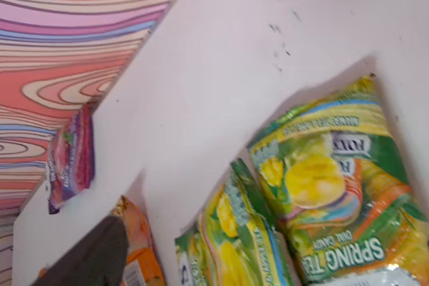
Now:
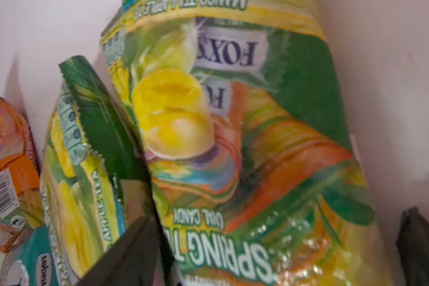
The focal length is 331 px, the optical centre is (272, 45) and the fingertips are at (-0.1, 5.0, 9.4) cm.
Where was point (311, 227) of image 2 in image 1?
[400, 223]
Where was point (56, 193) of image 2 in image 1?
[214, 254]
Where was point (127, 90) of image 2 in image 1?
[279, 173]
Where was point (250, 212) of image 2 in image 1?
[368, 222]
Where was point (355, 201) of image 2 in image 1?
[417, 210]
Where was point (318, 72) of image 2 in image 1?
[393, 152]
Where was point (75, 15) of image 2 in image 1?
[208, 138]
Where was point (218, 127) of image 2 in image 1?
[348, 181]
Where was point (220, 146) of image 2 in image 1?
[348, 191]
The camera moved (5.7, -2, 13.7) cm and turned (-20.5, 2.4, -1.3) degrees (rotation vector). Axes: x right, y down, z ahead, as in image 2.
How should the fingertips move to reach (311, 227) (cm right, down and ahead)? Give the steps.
Same point in image 1: (400, 223)
Lens distortion: small
With the camera's turn undone = (400, 223) rotated by (20.5, -2.4, 1.3) degrees = (369, 91)
Parallax in y = 91 − 227 = -136 px
Pixels from centre = 91 − 45 = 46 px
Depth = (focal length × move down − pixels from centre × move ahead) / parallax = (331 × (-2) − 46 × 13.7) / (-136) = (-662 − 630.2) / (-136) = -1292.2 / (-136) = 9.5 cm
Right of the camera ≈ 1.1 cm
Down from the camera ≈ 4.9 cm
From the fingertips = (right, down, depth) − fingertips = (1.1, 4.9, 9.5) − (-0.1, 5.0, 9.4) = (1.2, -0.1, 0.1) cm
Would closing now pinch that exact spot? yes
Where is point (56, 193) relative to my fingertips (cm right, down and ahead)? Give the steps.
Same point in image 1: (214, 254)
Lens distortion: small
With the camera's turn undone = (214, 254) rotated by (20.5, -2.4, 1.3) degrees = (206, 114)
Parallax in x = 206 − 56 = 150 px
Pixels from centre = 206 − 272 = -66 px
Depth = (focal length × move right − pixels from centre × move ahead) / parallax = (331 × 5.7 − (-66) × 13.7) / 150 = (1886.7 − (-904.2)) / 150 = 2790.9 / 150 = 18.6 cm
Right of the camera ≈ -12.2 cm
Down from the camera ≈ 7.8 cm
From the fingertips = (right, down, depth) − fingertips = (-12.2, 7.8, 18.6) − (-0.1, 5.0, 9.4) = (-12.1, 2.8, 9.2) cm
Would closing now pinch that exact spot? no
